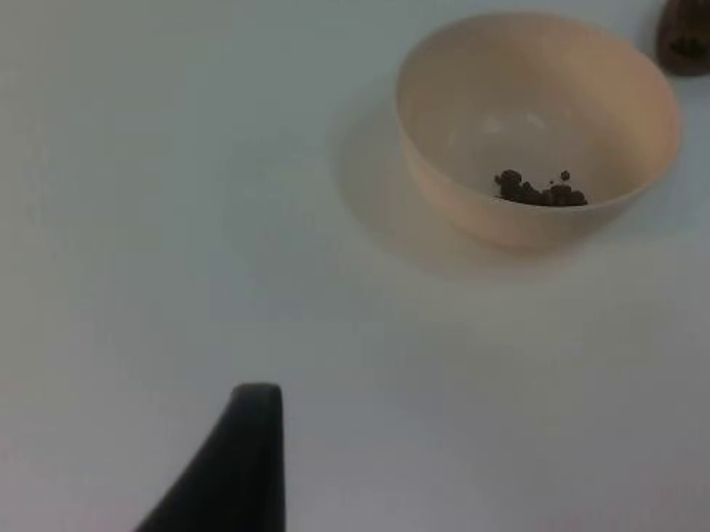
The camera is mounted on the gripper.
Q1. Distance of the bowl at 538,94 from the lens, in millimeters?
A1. ~524 mm.

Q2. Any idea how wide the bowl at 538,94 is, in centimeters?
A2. ~14.0 cm.

